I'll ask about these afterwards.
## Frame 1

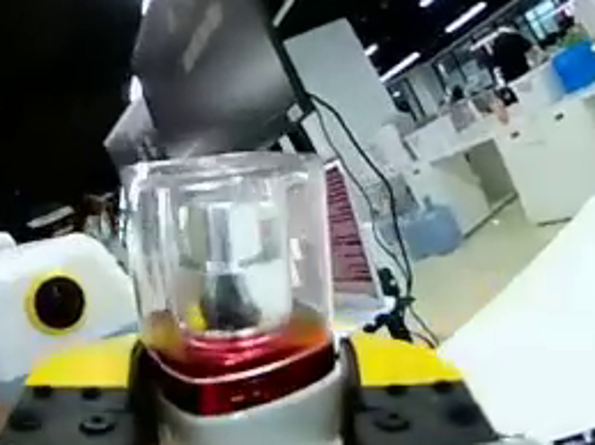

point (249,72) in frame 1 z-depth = 0.6m.
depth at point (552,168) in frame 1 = 2.7m.
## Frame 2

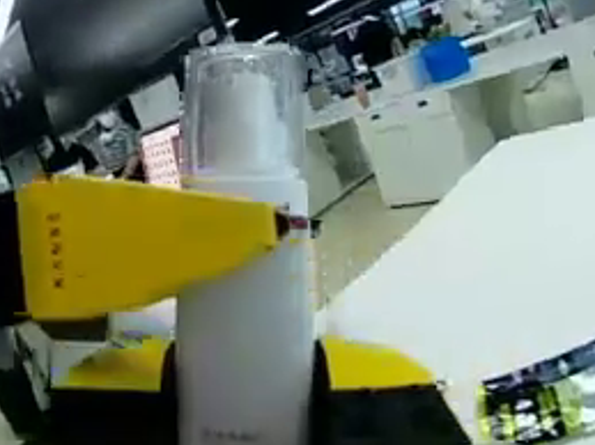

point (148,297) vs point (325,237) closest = Point (148,297).
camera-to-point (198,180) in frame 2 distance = 0.1m.
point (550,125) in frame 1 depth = 2.6m.
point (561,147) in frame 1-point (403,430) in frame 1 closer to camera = Point (403,430) in frame 1.
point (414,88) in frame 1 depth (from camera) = 5.4m.
